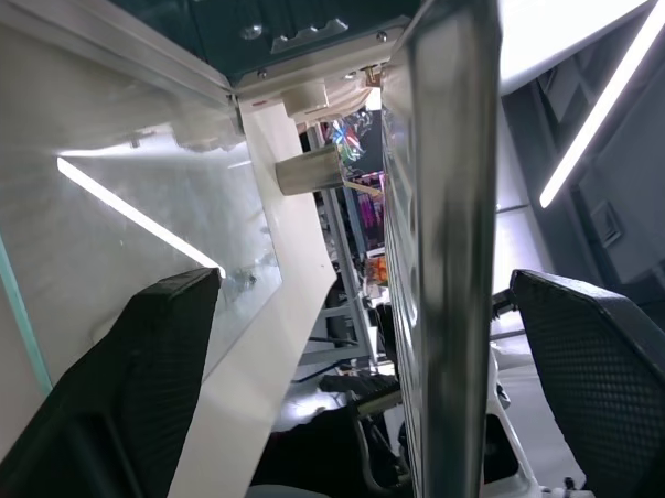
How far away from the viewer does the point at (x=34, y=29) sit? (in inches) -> 5.8 inches
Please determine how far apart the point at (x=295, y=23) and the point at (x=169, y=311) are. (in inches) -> 12.1 inches
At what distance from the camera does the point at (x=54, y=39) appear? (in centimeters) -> 15.7 centimeters
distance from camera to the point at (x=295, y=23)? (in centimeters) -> 32.3 centimeters
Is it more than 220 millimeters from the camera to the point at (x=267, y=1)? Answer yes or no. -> yes
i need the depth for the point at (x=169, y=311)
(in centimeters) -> 7.3 centimeters
